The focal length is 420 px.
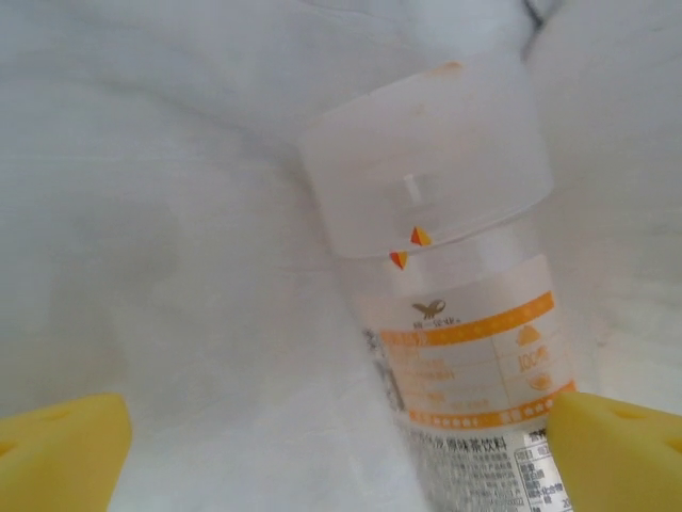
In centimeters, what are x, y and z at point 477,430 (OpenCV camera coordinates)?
(3.3, 4.0, 9.7)

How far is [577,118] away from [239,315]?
0.12m

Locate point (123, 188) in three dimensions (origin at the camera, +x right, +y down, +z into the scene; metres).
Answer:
(-0.053, -0.017, 0.104)

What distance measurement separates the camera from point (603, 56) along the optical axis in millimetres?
129

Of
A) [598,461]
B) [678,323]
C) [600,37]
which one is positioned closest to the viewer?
[598,461]

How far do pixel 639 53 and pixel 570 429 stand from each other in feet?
0.35

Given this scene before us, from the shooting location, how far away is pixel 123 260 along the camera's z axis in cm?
10.5

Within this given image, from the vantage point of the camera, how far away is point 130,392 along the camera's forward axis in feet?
0.35

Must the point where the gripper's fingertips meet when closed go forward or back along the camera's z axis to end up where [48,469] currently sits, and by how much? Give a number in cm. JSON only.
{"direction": "back", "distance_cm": 2.4}

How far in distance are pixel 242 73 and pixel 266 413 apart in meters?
0.10

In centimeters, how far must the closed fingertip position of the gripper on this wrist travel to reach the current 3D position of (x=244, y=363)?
3.8

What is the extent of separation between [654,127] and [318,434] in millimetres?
129

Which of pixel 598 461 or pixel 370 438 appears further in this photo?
pixel 370 438

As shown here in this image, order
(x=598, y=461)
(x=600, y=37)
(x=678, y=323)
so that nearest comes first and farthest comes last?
1. (x=598, y=461)
2. (x=678, y=323)
3. (x=600, y=37)

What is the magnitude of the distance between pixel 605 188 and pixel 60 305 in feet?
0.49

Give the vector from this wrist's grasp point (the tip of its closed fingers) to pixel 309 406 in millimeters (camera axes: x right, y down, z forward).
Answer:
(-9, 11, 36)

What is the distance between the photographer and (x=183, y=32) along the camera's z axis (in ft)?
0.36

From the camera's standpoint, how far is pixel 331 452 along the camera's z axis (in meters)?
0.13

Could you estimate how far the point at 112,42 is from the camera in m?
0.10

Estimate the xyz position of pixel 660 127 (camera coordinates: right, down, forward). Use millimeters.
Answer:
(85, -34, 109)

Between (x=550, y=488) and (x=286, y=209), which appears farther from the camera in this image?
(x=286, y=209)

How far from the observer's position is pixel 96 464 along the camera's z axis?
0.08m

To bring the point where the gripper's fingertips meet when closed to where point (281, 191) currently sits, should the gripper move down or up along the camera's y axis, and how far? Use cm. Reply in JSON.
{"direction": "up", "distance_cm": 5.5}

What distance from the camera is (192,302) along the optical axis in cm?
11.2

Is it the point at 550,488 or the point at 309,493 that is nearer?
the point at 550,488

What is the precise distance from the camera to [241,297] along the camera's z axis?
11.9 cm
